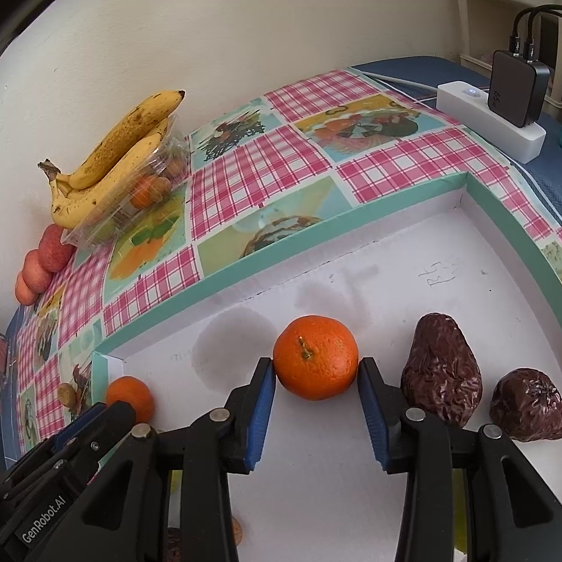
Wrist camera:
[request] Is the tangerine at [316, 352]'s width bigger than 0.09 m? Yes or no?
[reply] no
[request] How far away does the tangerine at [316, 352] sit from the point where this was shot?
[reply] about 0.106 m
